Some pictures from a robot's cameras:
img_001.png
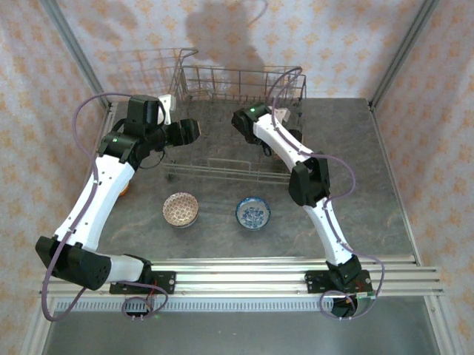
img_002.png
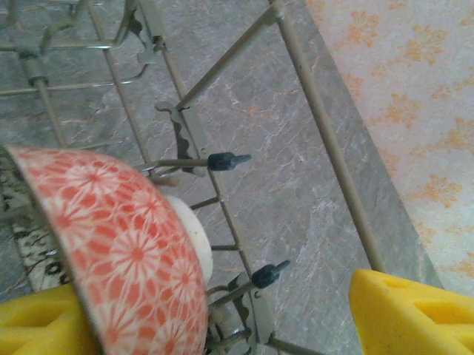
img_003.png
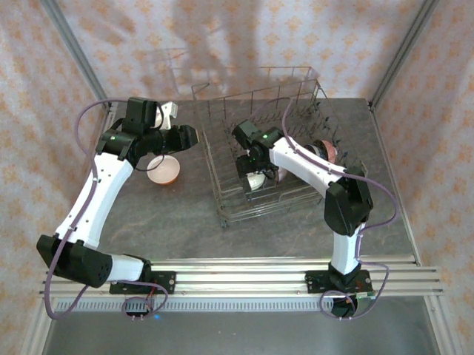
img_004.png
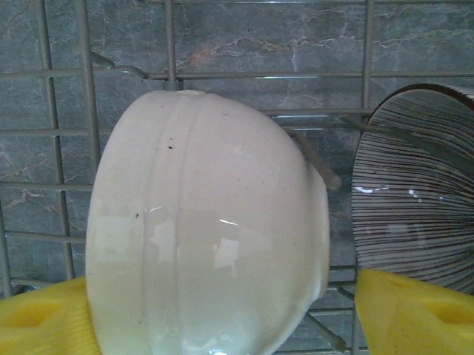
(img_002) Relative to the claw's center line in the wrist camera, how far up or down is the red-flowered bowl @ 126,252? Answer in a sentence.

Looking through the wrist camera, the vertical separation between the gripper's forward line and the red-flowered bowl @ 126,252 is 2.3cm up.

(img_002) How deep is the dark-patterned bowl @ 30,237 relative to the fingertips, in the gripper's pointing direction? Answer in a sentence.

The fingertips would draw level with the dark-patterned bowl @ 30,237 after a forward move of 4.5cm.

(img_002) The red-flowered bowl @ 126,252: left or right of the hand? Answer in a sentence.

The red-flowered bowl @ 126,252 is positioned to the gripper's left.

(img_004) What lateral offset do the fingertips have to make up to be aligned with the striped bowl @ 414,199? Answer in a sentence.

Compared with the fingertips, the striped bowl @ 414,199 sits off to the side by 8.6cm to the right.

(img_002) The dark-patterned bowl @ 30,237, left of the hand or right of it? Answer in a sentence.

Horizontally, the dark-patterned bowl @ 30,237 is offset from the gripper to the left.

